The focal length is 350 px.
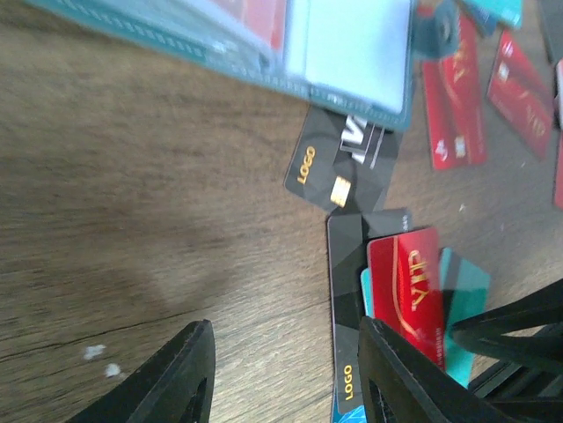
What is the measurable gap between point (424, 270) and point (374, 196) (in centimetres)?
5.0

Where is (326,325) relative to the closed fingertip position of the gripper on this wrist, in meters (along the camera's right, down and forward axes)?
(0.017, 0.012, 0.049)

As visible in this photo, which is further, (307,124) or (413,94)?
(413,94)

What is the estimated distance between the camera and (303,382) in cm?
13.8

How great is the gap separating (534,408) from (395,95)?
137 millimetres

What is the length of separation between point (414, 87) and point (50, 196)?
165 mm

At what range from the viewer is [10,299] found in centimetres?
8.9

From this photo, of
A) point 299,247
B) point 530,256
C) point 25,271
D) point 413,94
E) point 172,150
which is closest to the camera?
point 25,271

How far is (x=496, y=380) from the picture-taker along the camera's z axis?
0.737 ft

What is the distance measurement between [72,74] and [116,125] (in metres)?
0.017

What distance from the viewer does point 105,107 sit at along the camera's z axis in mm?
101

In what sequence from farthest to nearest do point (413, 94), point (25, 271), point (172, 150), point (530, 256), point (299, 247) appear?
point (530, 256), point (413, 94), point (299, 247), point (172, 150), point (25, 271)

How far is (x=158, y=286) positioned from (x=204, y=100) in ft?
0.207

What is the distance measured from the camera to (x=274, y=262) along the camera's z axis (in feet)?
0.430

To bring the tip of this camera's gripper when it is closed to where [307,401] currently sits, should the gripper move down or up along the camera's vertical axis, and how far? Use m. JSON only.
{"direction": "down", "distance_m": 0.041}

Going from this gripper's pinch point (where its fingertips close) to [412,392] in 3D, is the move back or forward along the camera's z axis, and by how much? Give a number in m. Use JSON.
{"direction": "back", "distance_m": 0.034}

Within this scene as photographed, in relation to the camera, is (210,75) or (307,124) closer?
(210,75)

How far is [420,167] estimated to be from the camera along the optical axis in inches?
6.99

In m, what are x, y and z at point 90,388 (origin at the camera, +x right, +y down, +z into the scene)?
(-0.056, 0.050, 0.098)

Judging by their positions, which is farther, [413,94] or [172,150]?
[413,94]

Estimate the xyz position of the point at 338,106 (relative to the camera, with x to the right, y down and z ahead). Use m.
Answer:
(0.022, -0.045, 0.142)

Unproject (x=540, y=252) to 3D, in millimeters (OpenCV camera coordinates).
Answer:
(189, 28, 252)

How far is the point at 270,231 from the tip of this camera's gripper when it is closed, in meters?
0.046

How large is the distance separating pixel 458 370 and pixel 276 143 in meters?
0.166

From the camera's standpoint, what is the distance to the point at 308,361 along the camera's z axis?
0.457 feet

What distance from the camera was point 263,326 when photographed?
12.8 centimetres

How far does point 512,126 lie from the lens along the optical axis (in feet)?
0.753
